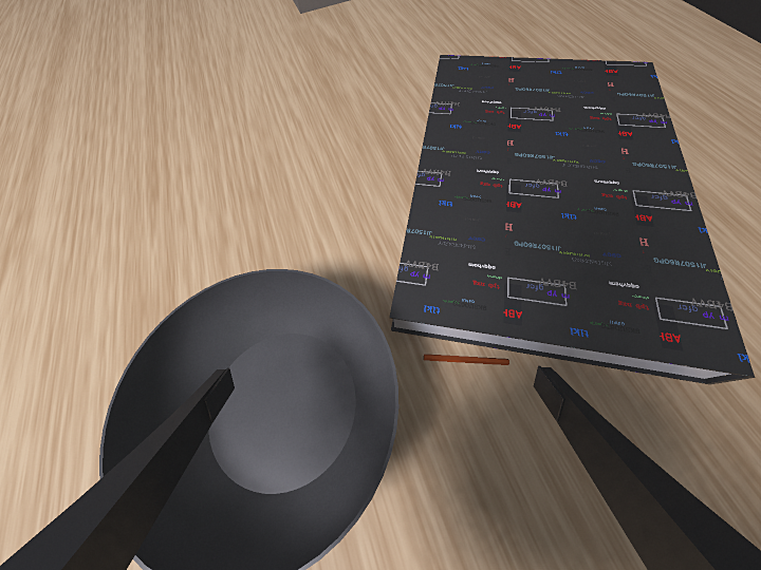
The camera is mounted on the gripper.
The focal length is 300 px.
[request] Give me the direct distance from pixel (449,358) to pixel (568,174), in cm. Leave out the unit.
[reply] 12
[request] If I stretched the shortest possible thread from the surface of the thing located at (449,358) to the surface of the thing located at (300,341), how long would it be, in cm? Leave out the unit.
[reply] 3
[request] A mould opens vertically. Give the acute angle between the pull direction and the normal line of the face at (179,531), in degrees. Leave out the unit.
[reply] 62
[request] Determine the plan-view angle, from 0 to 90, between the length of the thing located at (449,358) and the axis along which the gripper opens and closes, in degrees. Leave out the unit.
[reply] 4
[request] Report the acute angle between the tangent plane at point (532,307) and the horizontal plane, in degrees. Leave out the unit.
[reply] 0
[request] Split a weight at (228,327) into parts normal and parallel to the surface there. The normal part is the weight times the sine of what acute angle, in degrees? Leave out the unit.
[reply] 39
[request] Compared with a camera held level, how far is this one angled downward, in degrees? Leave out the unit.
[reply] 64
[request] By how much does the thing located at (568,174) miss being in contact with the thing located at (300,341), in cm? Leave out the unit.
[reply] 1
